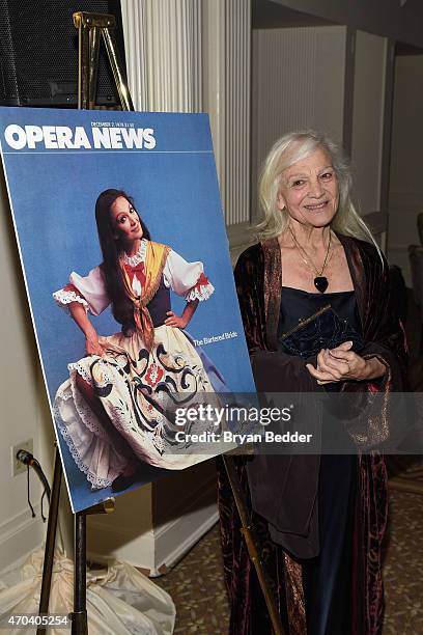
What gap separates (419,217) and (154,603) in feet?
14.5

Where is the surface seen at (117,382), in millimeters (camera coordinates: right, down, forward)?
(-200, 138, 1612)

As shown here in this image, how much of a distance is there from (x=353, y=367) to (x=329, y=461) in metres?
0.30

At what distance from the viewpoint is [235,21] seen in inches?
120

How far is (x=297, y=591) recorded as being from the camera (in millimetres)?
2113

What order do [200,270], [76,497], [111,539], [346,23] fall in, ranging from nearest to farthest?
[76,497] < [200,270] < [111,539] < [346,23]

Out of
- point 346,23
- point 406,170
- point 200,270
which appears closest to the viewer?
point 200,270

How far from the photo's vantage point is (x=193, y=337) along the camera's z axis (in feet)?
5.80

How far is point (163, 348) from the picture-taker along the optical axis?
67.1 inches

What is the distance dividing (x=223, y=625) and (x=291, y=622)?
529mm

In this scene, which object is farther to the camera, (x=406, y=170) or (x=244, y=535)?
(x=406, y=170)

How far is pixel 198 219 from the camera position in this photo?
1844mm

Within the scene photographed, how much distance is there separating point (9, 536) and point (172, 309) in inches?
53.6

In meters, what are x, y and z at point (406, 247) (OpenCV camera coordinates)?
(2.08, -0.74, 8.04)

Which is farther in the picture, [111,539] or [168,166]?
[111,539]

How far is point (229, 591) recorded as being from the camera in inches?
87.6

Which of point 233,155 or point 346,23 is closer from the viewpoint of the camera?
point 233,155

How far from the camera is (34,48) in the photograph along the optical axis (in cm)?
195

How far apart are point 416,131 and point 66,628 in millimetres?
6621

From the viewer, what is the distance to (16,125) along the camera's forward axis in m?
1.51

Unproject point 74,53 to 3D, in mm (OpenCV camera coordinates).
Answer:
(-357, -685, 1961)

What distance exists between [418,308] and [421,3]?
2.67 m

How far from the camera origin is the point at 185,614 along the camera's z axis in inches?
104
